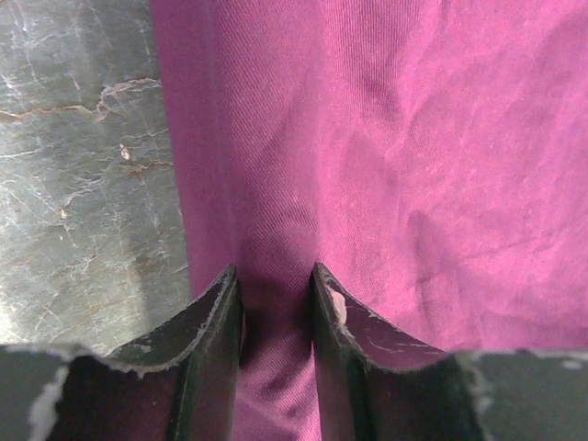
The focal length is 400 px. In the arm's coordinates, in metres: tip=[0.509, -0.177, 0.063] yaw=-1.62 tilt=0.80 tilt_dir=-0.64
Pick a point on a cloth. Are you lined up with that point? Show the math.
Cloth: pixel (419, 140)
Going straight down, the gripper lands at: (225, 239)
Error right in the image ≈ 0.087 m
Error up in the image ≈ 0.045 m
Image right, in the arm's axes = (cos(yaw), sin(yaw)) = (cos(-1.62), sin(-1.62)) = (-0.049, -0.999)
Image up, in the arm's axes = (-sin(yaw), cos(yaw)) = (0.999, -0.049)
Move = error right · image right + error up · image up = 0.087 · (-0.049, -0.999) + 0.045 · (0.999, -0.049) = (0.041, -0.089) m
New position = tip + move = (0.509, -0.177) + (0.041, -0.089) = (0.550, -0.266) m
Length of the move = √(0.041² + (-0.089)²) = 0.098 m
Lined up (within 0.02 m)? 0.098 ≥ 0.02, so no
